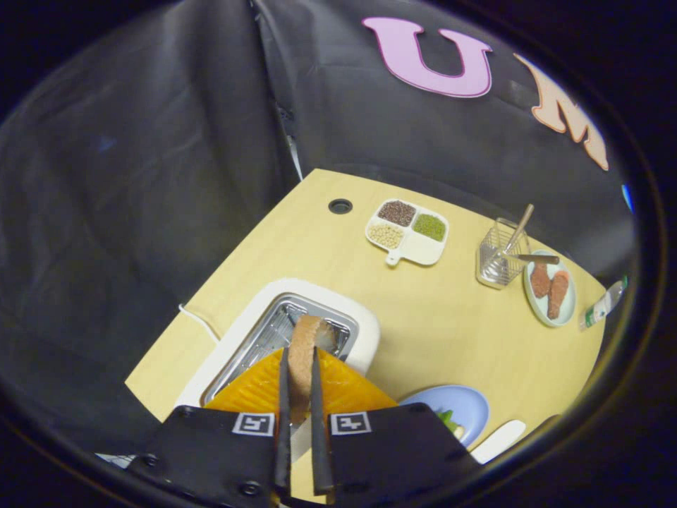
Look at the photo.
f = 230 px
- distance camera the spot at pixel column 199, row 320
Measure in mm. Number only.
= 327
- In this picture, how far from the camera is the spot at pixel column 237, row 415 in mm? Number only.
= 56
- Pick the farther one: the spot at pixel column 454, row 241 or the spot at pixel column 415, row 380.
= spot at pixel column 454, row 241
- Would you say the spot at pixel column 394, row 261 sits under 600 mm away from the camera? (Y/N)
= Y
